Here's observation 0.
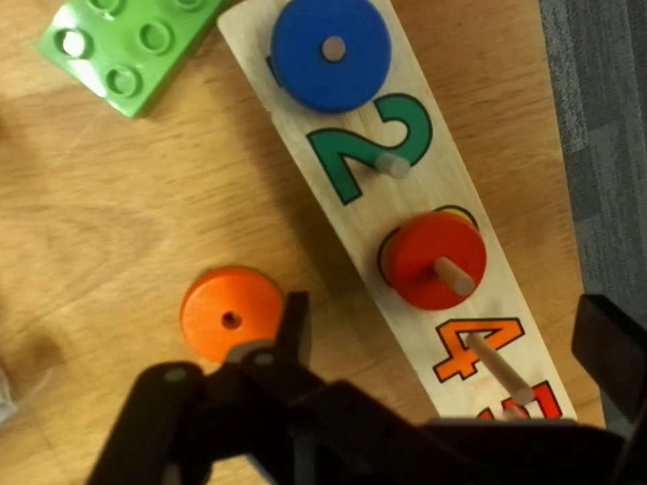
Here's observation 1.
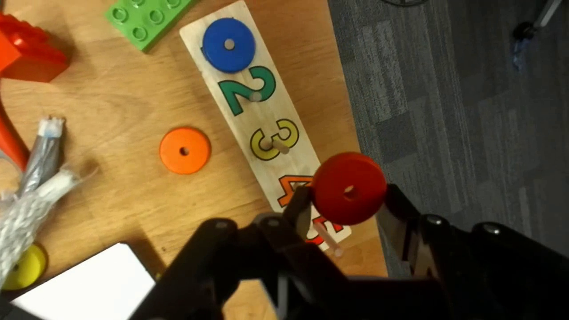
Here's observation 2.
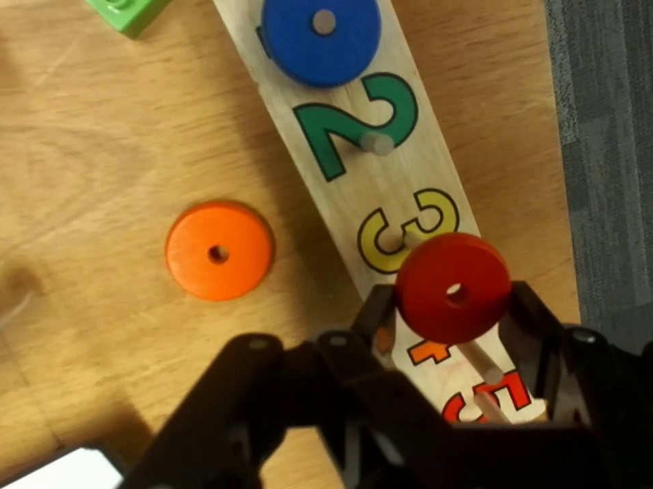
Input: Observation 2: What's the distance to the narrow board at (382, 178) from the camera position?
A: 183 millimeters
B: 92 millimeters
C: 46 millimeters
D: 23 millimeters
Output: A
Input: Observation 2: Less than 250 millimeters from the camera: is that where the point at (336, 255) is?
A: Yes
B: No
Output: A
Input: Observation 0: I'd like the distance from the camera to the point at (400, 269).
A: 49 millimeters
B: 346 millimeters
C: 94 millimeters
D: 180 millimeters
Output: D
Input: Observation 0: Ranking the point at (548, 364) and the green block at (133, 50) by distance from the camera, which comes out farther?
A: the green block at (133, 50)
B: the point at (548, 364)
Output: B
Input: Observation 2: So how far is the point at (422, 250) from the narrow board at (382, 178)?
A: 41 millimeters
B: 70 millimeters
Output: A
